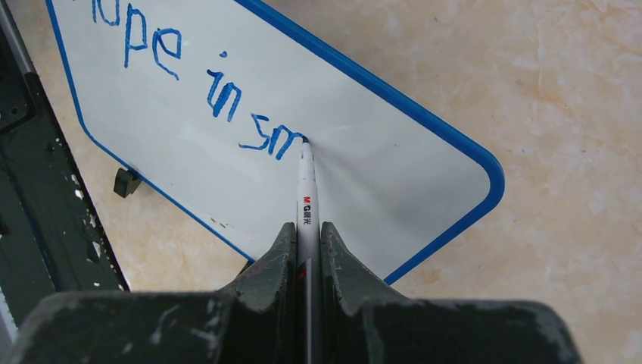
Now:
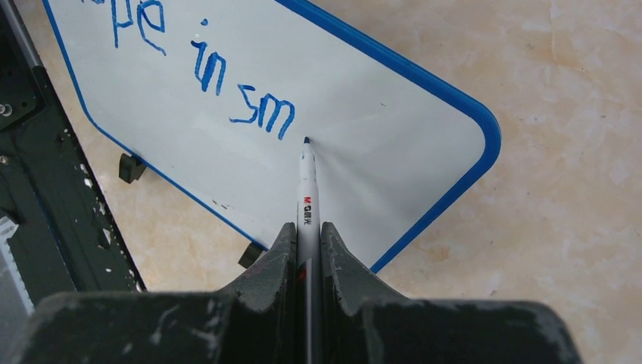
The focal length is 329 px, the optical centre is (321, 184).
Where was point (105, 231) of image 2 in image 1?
[95, 244]
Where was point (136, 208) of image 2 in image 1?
[129, 221]
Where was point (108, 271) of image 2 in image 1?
[96, 285]
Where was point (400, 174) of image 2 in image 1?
[406, 209]
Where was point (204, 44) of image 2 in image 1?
[220, 74]
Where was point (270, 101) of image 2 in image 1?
[283, 132]
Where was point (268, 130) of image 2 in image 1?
[278, 158]
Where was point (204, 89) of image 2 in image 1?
[215, 115]
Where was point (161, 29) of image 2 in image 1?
[177, 56]
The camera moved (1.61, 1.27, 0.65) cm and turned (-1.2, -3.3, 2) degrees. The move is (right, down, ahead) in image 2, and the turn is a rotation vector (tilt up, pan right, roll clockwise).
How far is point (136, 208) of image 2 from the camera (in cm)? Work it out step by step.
Same point in image 1: (129, 221)
Lens distortion: small
Without the rotation = (129, 221) rotated by (1.2, 3.3, -2) degrees = (155, 219)
Disparity in x = 155 - 136 = 19 px
Pixels from centre = 155 - 321 = -166 px
Depth = (focal length · move right - pixels from centre · move ahead) / disparity = (329 · 1.61 - (-166) · 0.65) / 19 = (529.69 - (-107.9)) / 19 = 637.59 / 19 = 33.6 cm
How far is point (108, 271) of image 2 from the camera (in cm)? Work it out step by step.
Same point in image 1: (96, 285)
Lens distortion: small
Without the rotation = (96, 285) rotated by (1.2, 3.3, -2) degrees = (127, 281)
Disparity in x = 127 - 108 = 19 px
Pixels from centre = 127 - 321 = -194 px
Depth = (focal length · move right - pixels from centre · move ahead) / disparity = (329 · 1.61 - (-194) · 0.65) / 19 = (529.69 - (-126.1)) / 19 = 655.79 / 19 = 34.5 cm
